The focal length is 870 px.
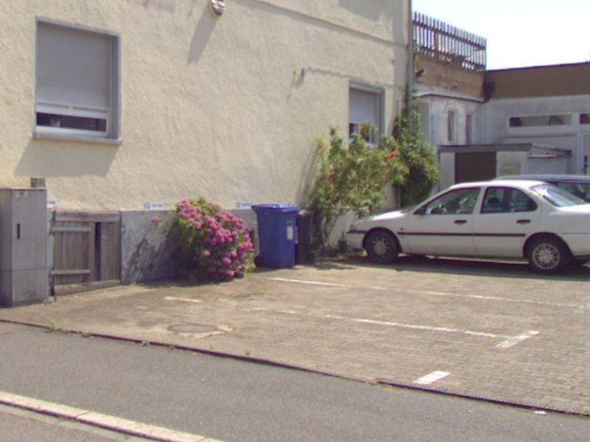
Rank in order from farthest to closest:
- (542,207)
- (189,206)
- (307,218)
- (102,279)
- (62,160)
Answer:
(307,218), (542,207), (189,206), (102,279), (62,160)

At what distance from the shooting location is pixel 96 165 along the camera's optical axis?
11.9 meters

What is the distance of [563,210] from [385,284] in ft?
10.1

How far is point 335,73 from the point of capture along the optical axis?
17.8 meters

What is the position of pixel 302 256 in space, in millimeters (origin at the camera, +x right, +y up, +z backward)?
(95, -594, -15423)

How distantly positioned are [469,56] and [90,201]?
14.8m

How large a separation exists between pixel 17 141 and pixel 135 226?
253 cm

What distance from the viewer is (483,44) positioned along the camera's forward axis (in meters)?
24.8

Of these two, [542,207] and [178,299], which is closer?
[178,299]

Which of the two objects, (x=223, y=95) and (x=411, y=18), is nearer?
(x=223, y=95)

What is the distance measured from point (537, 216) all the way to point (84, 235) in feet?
23.2

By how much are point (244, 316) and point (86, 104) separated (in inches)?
155

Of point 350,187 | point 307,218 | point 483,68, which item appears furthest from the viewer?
point 483,68

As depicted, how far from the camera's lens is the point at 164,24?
1322 cm

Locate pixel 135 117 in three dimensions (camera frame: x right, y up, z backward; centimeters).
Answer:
(-235, 148, -1266)

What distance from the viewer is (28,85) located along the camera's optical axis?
1083cm

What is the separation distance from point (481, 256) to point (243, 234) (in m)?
4.02

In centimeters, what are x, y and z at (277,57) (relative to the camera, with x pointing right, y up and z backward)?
(-34, 290, -1604)

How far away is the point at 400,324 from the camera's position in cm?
979

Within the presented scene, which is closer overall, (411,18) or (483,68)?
(411,18)

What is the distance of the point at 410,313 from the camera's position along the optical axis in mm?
10670

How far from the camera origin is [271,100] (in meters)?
15.9

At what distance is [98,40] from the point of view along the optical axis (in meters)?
12.1
